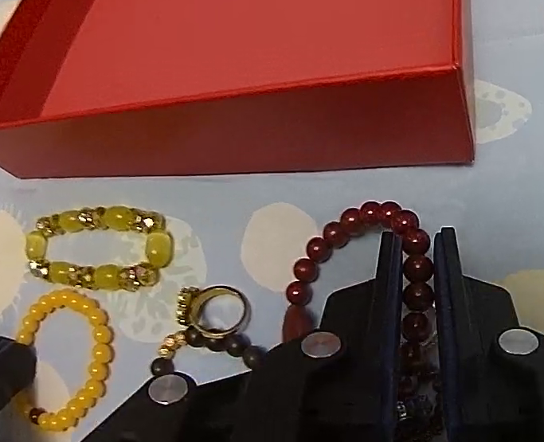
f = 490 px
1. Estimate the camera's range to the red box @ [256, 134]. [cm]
15.2 cm
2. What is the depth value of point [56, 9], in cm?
26.7 cm
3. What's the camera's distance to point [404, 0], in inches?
7.2 in
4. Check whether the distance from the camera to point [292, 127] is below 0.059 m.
no
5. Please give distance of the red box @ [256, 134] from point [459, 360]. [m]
0.099 m
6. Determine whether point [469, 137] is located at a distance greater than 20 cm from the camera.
no
